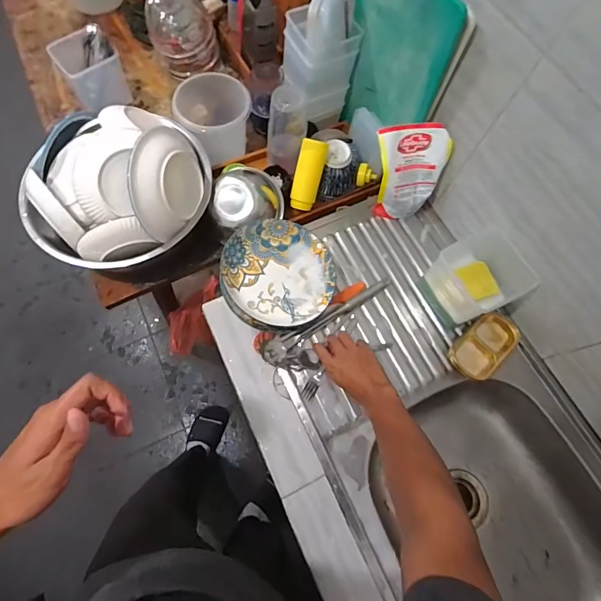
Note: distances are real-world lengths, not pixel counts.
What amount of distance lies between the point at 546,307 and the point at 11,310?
1819 millimetres

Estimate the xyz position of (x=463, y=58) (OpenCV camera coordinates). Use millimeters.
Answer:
(284, -422, 662)

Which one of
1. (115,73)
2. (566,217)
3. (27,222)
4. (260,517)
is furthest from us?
(260,517)

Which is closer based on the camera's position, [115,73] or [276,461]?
[276,461]

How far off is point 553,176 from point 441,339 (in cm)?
35.2

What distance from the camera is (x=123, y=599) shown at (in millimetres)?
430

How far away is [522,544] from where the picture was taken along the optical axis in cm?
83.3

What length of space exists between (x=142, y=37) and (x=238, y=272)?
90.5cm

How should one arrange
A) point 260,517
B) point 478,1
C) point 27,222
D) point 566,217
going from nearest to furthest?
point 478,1 < point 566,217 < point 27,222 < point 260,517

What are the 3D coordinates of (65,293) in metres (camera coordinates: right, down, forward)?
(-0.979, -0.030, 1.549)

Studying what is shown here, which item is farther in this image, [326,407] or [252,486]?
[252,486]

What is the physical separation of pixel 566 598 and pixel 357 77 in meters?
1.135

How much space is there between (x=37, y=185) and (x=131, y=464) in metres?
1.072

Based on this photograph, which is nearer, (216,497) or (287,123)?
(287,123)

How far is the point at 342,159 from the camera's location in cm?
88.3

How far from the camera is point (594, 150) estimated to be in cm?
57.5

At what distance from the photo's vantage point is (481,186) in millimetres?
764

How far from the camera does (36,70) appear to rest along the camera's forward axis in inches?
40.30

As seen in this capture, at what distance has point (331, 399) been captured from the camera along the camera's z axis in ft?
2.511

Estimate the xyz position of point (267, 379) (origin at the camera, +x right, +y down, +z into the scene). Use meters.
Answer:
(-0.065, 0.150, 0.749)

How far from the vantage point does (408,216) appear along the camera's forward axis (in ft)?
2.984

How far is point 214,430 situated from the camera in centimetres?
141.2

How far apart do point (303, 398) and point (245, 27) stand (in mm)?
955
